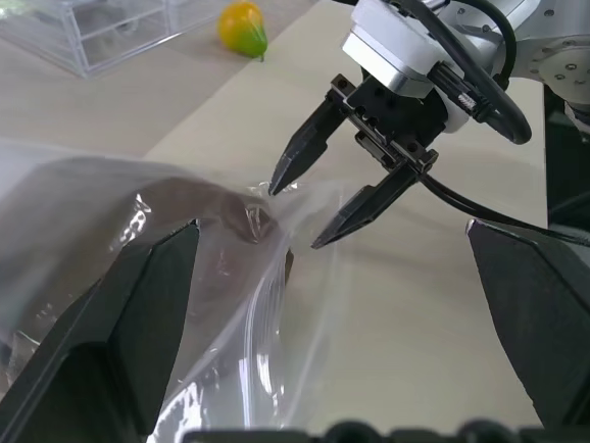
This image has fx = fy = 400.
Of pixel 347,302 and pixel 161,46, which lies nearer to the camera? pixel 347,302
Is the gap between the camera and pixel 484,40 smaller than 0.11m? nope
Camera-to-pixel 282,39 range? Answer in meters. approx. 0.555m
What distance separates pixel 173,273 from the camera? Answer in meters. approx. 0.083m
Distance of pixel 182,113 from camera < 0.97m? yep
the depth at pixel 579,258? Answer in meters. approx. 0.072m
